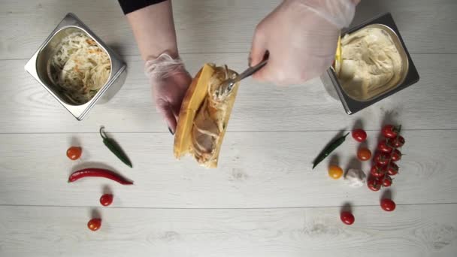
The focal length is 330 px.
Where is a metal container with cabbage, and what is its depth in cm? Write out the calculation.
Pixel: (77, 67)
Edge pixels: (48, 37), (108, 100)
Apparent size = sqrt((108 - 48)^2 + (100 - 37)^2) = 87 px
Real size: about 19.9 cm
Depth = focal length * real size / apparent size = 330 * 19.9 / 87 = 75.5 cm
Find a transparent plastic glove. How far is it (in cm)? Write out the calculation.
Pixel: (167, 86)
Edge pixels: (164, 53), (174, 133)
Apparent size = sqrt((174 - 164)^2 + (133 - 53)^2) = 81 px
Real size: about 17.3 cm
Depth = focal length * real size / apparent size = 330 * 17.3 / 81 = 70.5 cm
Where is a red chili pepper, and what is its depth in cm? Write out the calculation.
Pixel: (100, 174)
Edge pixels: (72, 173), (132, 182)
Apparent size = sqrt((132 - 72)^2 + (182 - 173)^2) = 61 px
Real size: about 15.2 cm
Depth = focal length * real size / apparent size = 330 * 15.2 / 61 = 82.2 cm
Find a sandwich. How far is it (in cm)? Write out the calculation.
Pixel: (204, 116)
Edge pixels: (195, 158), (216, 66)
Apparent size = sqrt((216 - 195)^2 + (158 - 66)^2) = 94 px
Real size: about 17.7 cm
Depth = focal length * real size / apparent size = 330 * 17.7 / 94 = 62.1 cm
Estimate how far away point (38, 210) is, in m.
0.861
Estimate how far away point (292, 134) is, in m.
0.846
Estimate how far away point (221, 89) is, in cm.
58.7
